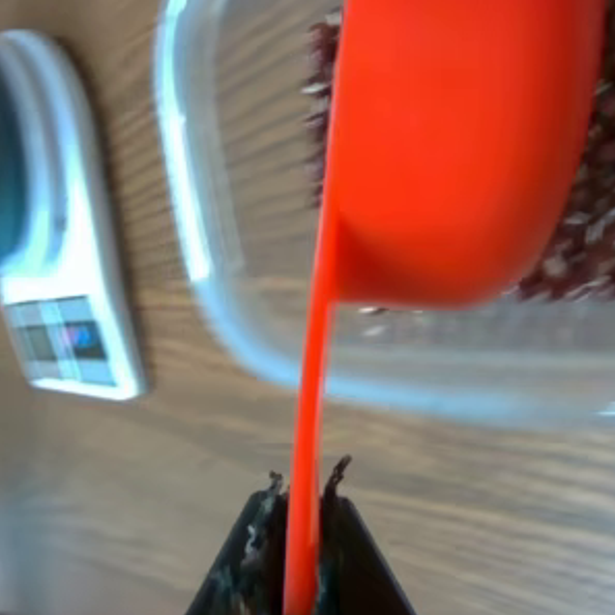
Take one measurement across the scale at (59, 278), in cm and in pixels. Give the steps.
Physical size: about 21.4 cm
Edges: (11, 31), (82, 395)
Size in the image = sqrt((82 - 11)^2 + (395 - 31)^2) = 371 px
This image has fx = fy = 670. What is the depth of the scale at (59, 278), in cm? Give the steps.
Depth = focal length * physical size / size in the image = 670 * 21.4 / 371 = 38.6 cm
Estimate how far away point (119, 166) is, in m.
0.364
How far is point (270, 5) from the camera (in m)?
0.256
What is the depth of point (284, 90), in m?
0.258
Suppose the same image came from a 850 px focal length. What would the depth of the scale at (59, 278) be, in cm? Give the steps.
Depth = focal length * physical size / size in the image = 850 * 21.4 / 371 = 49.0 cm
